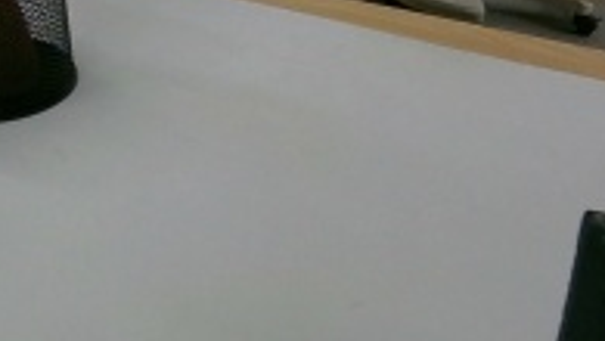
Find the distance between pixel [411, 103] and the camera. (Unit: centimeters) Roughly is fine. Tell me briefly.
About 35 cm.
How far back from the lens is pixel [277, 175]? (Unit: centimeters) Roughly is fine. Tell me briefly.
I'd estimate 29 cm.
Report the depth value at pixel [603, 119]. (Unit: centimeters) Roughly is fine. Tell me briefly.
About 35 cm from the camera.
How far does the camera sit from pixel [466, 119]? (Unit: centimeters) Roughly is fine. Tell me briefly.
I'd say 34 cm.
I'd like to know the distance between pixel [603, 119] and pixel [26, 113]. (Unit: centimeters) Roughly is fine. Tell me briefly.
Approximately 28 cm.
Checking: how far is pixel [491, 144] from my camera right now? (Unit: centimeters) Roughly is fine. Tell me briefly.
32 cm or so.
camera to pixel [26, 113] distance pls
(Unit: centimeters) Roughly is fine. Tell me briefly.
30 cm from the camera.
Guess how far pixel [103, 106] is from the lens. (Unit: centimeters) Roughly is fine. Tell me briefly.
It's 32 cm away.
